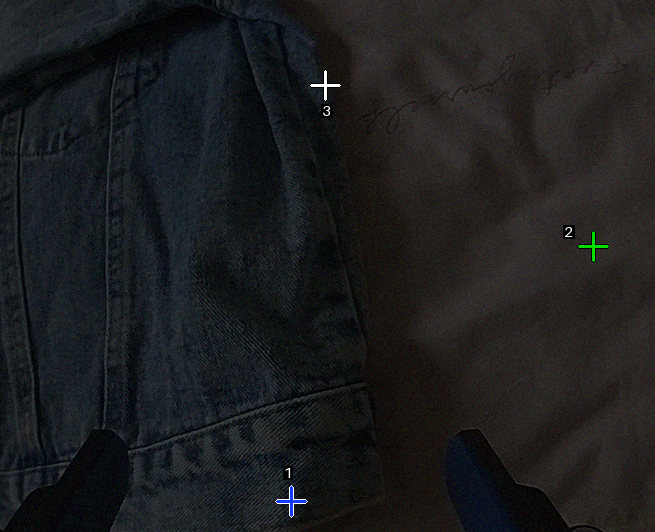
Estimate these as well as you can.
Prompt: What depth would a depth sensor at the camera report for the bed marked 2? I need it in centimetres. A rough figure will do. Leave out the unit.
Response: 20

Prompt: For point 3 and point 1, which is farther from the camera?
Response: point 3

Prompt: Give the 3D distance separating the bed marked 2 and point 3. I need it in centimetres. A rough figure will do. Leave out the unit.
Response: 14

